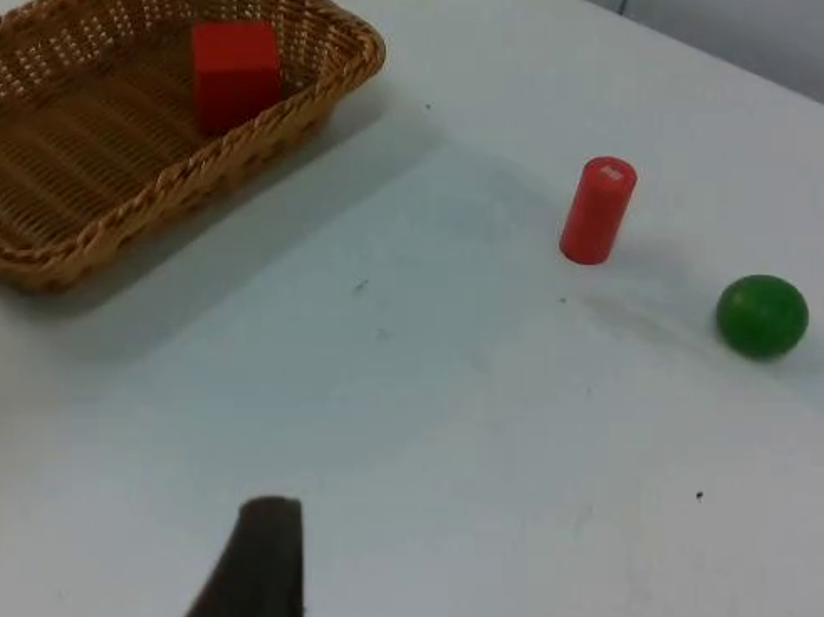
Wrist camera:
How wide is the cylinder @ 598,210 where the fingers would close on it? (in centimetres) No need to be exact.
3 centimetres
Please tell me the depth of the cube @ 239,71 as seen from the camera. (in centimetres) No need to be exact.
60 centimetres
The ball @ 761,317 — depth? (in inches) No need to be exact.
21 inches
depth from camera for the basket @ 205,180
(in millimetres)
563 millimetres
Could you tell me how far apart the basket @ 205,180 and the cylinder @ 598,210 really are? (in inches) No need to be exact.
8 inches
